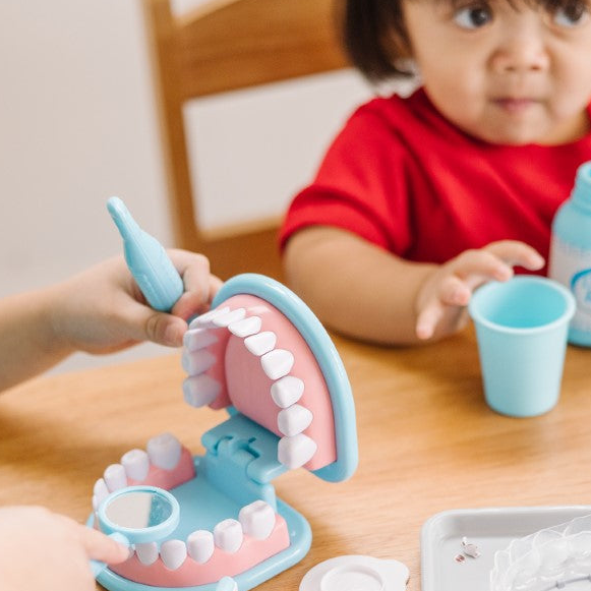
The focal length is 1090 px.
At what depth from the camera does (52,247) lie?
2204mm

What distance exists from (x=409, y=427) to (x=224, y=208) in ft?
4.95

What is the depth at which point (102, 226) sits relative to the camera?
2.21 metres

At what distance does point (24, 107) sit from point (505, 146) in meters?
1.25

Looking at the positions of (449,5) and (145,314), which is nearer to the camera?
(145,314)

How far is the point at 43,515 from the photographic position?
21.5 inches

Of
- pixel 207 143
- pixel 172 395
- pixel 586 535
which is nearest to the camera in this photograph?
pixel 586 535

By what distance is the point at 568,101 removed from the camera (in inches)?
38.4

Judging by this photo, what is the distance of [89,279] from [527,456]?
335mm

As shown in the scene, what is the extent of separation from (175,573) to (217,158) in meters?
1.62

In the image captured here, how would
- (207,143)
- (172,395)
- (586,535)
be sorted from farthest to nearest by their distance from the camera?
(207,143) > (172,395) > (586,535)

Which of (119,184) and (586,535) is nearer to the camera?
(586,535)

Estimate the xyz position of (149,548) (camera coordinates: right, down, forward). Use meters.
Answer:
(-0.08, 0.14, 0.61)

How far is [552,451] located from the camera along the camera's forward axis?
73cm

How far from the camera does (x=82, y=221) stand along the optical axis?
7.21 ft

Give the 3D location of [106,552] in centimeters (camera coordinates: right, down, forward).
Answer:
(-10, 14, 58)

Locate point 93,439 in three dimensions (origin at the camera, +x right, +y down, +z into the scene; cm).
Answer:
(-14, 10, 77)

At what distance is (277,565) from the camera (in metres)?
0.63

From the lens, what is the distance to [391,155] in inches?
41.1

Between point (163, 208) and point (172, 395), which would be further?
point (163, 208)

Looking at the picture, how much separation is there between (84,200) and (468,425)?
1.54m

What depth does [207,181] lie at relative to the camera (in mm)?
2197

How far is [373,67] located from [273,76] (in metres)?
0.13
